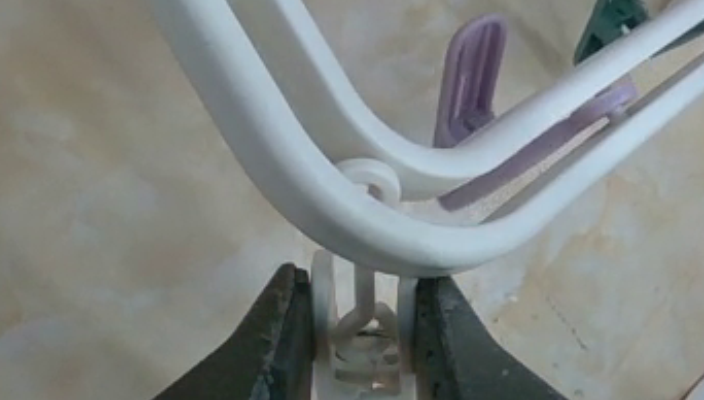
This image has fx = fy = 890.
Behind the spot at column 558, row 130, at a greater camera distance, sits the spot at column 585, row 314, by 12.7 centimeters.
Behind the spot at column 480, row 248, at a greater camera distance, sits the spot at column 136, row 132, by 10.1 centimeters.
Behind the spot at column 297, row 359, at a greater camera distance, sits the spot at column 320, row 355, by 2.5 centimeters.
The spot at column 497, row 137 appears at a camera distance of 14.4 centimeters.
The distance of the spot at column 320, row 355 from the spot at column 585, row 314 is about 15.6 centimeters.
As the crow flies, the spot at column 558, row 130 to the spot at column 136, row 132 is 12.1 centimeters.
